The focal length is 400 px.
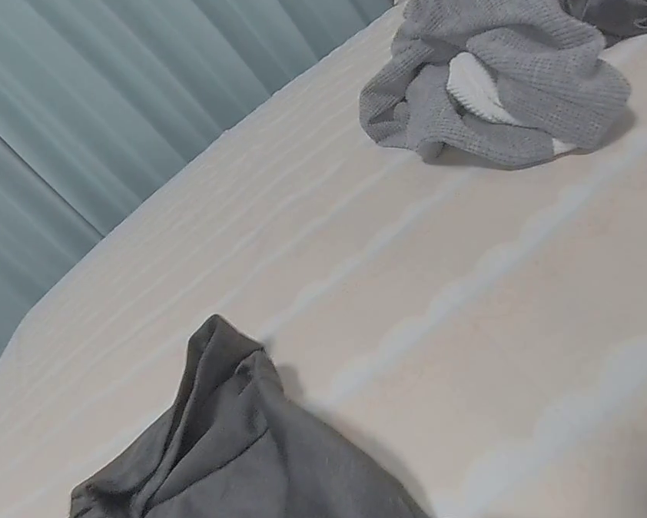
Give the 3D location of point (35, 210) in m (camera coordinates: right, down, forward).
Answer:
(-1.046, -0.223, 1.245)

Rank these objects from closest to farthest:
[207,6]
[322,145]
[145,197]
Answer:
1. [322,145]
2. [207,6]
3. [145,197]

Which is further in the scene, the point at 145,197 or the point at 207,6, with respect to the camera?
the point at 145,197

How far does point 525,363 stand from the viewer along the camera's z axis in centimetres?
13.9

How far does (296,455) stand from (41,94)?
4.871 feet

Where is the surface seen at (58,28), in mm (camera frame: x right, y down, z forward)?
(-801, -789, 1039)

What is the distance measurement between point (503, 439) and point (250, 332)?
0.170 m

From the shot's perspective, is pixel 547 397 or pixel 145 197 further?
pixel 145 197

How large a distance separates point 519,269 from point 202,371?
15.4 cm

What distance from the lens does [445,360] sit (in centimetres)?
15.9

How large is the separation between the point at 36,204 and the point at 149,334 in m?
1.288

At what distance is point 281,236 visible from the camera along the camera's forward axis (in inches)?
13.22

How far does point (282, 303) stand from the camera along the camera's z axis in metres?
0.256

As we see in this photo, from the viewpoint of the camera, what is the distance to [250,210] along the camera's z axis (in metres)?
0.435

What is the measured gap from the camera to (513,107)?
0.224m

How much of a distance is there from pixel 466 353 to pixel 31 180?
1.550 meters

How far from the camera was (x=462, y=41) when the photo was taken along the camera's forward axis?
268mm

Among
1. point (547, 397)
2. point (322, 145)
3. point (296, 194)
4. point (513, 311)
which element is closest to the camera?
point (547, 397)

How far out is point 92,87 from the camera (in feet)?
3.775

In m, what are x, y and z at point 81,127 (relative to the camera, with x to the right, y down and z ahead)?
(-0.796, -0.480, 1.189)

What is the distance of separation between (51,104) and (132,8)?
41.5 cm

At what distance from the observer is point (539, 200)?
200mm
